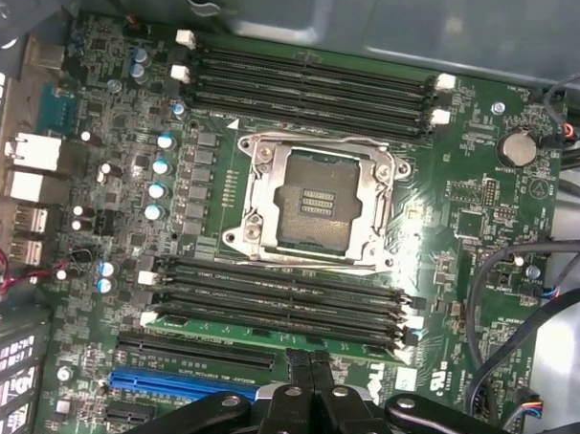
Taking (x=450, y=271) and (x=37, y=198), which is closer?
(x=37, y=198)

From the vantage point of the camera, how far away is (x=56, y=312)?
220 mm

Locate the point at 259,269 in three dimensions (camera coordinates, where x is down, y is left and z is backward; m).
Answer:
(0.031, 0.018, -0.221)

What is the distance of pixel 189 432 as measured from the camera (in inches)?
3.26

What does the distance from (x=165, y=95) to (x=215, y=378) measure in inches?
6.75

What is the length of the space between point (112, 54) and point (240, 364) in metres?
0.20

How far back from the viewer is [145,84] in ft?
0.74

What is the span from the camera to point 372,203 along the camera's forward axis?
0.725ft

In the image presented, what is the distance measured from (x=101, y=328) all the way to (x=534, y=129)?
288 mm

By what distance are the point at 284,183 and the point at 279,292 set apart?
6.4 cm

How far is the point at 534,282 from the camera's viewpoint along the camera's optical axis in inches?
8.81

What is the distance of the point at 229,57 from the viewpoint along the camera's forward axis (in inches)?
8.83

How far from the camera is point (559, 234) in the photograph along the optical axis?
0.24 m

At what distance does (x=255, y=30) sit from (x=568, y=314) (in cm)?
26.2

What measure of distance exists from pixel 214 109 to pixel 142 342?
5.55 inches

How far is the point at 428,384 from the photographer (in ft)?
0.73

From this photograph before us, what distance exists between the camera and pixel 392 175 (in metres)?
0.22

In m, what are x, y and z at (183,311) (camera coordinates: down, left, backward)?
(0.055, 0.063, -0.220)

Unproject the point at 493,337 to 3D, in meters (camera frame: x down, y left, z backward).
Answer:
(0.073, -0.122, -0.223)

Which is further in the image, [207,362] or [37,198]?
[207,362]
